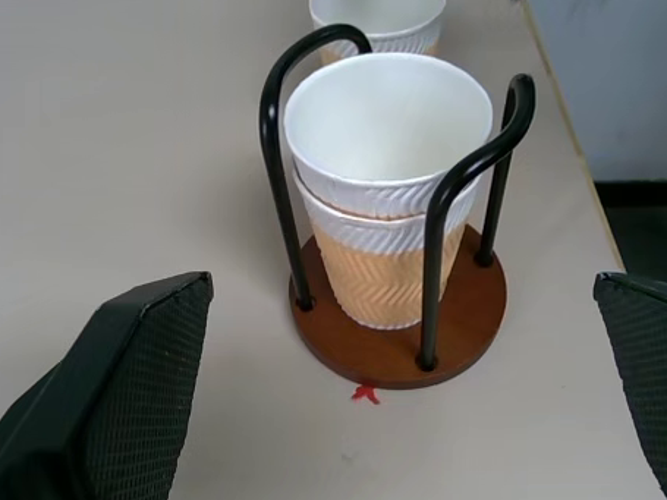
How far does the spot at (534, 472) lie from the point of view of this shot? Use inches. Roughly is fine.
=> Approx. 9 inches.
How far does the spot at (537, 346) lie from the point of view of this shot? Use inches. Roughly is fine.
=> Approx. 10 inches.
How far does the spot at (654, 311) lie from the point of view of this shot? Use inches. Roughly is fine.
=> Approx. 3 inches.
